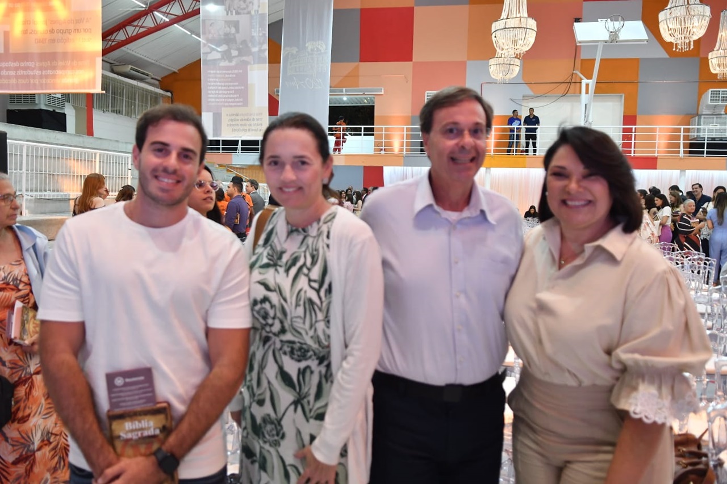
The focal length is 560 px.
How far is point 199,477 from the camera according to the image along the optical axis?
1.46 meters

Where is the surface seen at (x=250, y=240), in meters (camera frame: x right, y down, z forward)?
(-0.36, 0.00, 1.80)

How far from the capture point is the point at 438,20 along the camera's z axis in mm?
16594

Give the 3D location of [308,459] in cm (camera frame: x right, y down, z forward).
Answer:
(-15, 59, 151)

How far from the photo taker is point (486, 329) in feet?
5.60

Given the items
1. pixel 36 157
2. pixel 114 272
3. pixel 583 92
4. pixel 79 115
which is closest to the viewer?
pixel 114 272

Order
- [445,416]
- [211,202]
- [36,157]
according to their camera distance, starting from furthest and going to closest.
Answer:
[36,157], [211,202], [445,416]

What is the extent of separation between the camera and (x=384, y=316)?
173cm

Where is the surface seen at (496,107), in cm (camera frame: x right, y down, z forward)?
(390, -396, 1636)

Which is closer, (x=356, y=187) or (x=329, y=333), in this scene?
(x=329, y=333)

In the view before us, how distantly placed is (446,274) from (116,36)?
16.0 meters

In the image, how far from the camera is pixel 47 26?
5.27m

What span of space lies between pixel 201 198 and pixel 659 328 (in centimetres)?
230

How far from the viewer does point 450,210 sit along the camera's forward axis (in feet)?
5.79

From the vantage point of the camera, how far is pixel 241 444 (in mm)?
1666

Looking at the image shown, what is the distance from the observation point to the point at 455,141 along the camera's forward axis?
1674mm

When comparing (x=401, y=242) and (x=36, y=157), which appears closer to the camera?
(x=401, y=242)

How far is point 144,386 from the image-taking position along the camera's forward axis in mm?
1392

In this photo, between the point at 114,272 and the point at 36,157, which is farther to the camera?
the point at 36,157

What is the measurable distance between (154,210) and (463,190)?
0.91 meters

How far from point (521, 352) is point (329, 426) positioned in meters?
0.60

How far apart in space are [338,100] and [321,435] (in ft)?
56.9

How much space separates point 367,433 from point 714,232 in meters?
7.57
